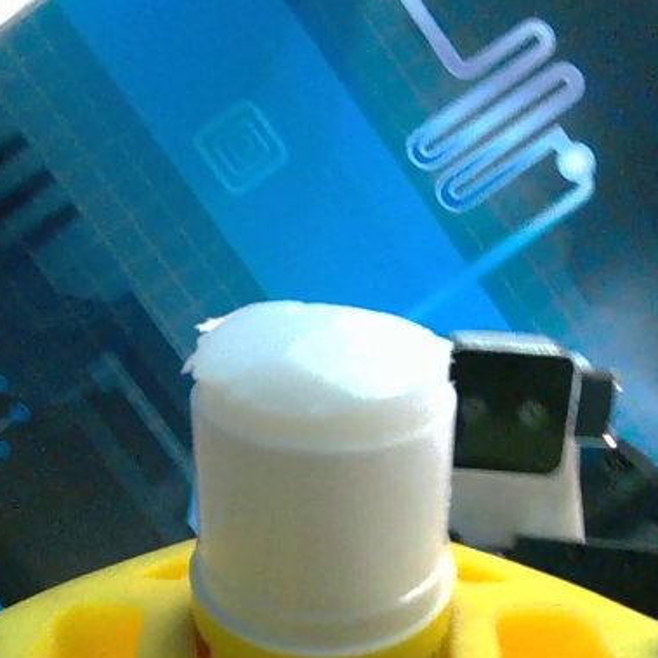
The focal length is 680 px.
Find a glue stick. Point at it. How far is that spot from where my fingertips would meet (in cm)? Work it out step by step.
Where the fingertips would meet: at (319, 577), depth ≈ 9.3 cm
Glue stick: at (323, 407), depth ≈ 5.1 cm
Forward = object depth - fingertip depth = 5.1 - 9.3 = -4.2 cm
Right of the fingertips ≈ 0.0 cm
Down from the fingertips ≈ -2.8 cm
Straight-line distance = sqrt(forward^2 + right^2 + down^2) = sqrt((-4.2)^2 + 0.0^2 + (-2.8)^2) = 5.0 cm
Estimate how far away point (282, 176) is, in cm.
69.9
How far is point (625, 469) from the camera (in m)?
0.283
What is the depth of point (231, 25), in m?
0.687
